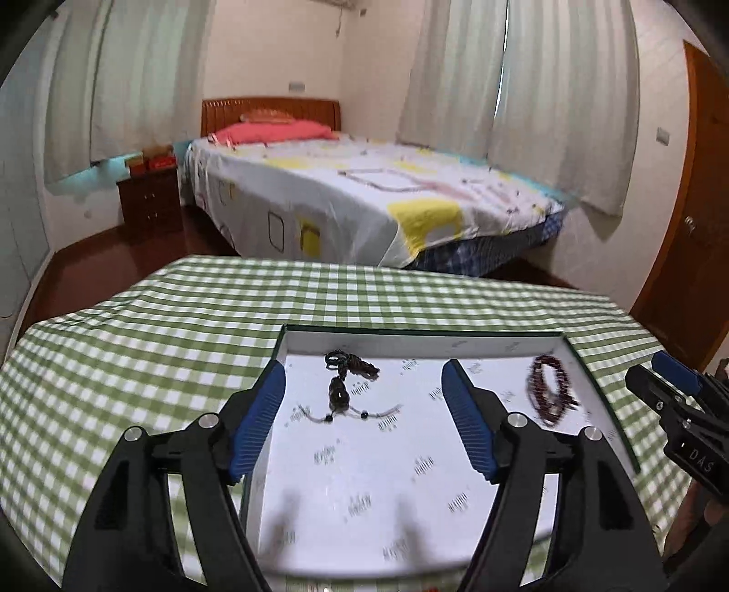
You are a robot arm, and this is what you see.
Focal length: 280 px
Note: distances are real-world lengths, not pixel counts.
How long would a straight line from the point at (340, 131) to the point at (313, 421) be? Answer in a sentence.
Answer: Measured point to point, the point at (340, 131) and the point at (313, 421) are 2.896m apart.
depth of the point at (341, 371)
Answer in a sentence.
Answer: The z-distance from the camera to the point at (341, 371) is 0.253m.
farther from camera: the point at (313, 421) or the point at (164, 123)? Answer in a sentence.
Answer: Out of the point at (313, 421) and the point at (164, 123), the one further from the camera is the point at (164, 123).
Please determine how far apart the point at (490, 182) and the point at (204, 162) are. Answer in a sentence.
Answer: The Euclidean distance from the point at (490, 182) to the point at (204, 162) measures 1.523m.
Could you work out the distance between the point at (164, 123) and the point at (341, 371)? Answer in a sentence.
Answer: Between the point at (164, 123) and the point at (341, 371), the distance is 2.252m.
whether the point at (340, 131) is farther from the viewer than the point at (490, 182)
Reply YES or NO.
Answer: YES
